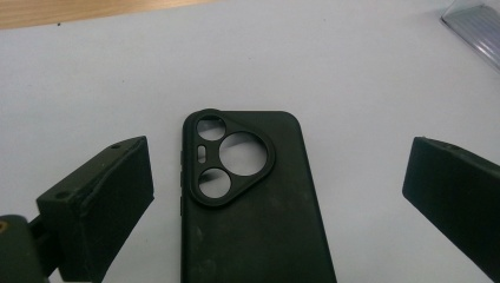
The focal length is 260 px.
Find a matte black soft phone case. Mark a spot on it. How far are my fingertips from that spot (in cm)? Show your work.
Where the fingertips would meet: at (273, 156), depth ≈ 11.2 cm
Matte black soft phone case: at (254, 238), depth ≈ 13.2 cm
Ahead = object depth - fingertip depth = 13.2 - 11.2 = 2.0 cm
Right of the fingertips ≈ -0.8 cm
Down from the fingertips ≈ 4.4 cm
Distance = sqrt(ahead^2 + right^2 + down^2) = sqrt(2.0^2 + (-0.8)^2 + 4.4^2) = 4.9 cm
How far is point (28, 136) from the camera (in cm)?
15.0
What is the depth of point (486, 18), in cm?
29.3
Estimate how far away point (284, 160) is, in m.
0.156
